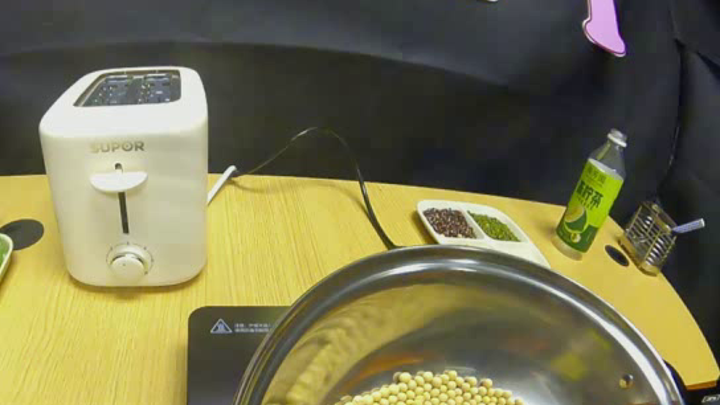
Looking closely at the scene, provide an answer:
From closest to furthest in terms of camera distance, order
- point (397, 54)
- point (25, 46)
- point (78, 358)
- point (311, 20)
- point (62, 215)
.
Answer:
point (78, 358) < point (62, 215) < point (25, 46) < point (311, 20) < point (397, 54)

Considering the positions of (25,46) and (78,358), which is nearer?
(78,358)

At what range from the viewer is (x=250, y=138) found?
1.798 feet

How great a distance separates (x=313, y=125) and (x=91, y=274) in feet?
1.257

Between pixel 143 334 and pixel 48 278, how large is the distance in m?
0.111

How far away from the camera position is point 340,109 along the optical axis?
22.92 inches

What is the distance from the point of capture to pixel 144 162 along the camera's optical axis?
0.243 m

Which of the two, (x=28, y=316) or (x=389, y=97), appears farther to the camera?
(x=389, y=97)

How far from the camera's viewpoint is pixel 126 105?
257 millimetres

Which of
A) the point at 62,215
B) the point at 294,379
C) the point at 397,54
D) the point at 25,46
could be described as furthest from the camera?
the point at 397,54

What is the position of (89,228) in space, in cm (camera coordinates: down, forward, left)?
(1.5, 24.9, 18.5)

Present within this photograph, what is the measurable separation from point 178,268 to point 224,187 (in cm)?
20.8

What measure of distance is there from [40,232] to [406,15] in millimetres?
568

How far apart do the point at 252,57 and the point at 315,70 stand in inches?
3.36

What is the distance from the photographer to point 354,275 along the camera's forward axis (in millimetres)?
186

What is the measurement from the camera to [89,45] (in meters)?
0.408

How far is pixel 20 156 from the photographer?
422 millimetres

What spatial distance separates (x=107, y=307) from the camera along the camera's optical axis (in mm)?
266

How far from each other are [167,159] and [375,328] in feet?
0.567

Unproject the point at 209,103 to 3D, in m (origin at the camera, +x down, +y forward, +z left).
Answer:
(-0.147, 0.503, 0.178)

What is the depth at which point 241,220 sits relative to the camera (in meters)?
0.431

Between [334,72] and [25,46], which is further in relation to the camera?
[334,72]

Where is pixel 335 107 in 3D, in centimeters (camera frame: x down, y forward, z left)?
(-14.8, 57.9, 2.6)
